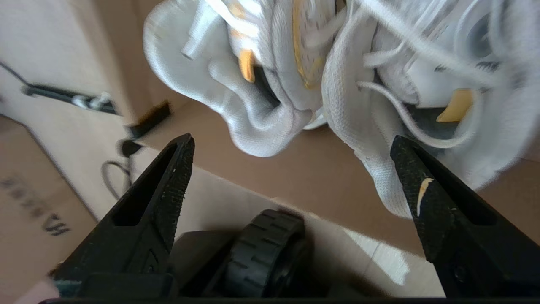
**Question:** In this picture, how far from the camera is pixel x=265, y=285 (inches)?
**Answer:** 12.6 in

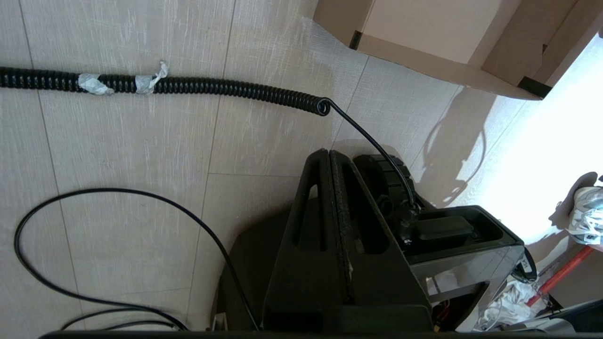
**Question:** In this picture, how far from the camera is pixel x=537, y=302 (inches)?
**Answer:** 51.1 in

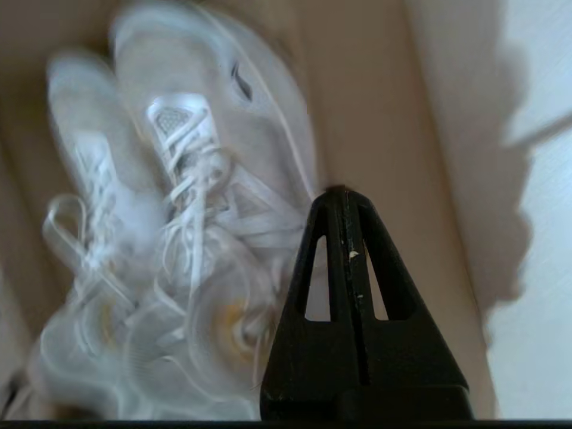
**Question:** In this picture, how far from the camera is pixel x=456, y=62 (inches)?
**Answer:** 7.5 in

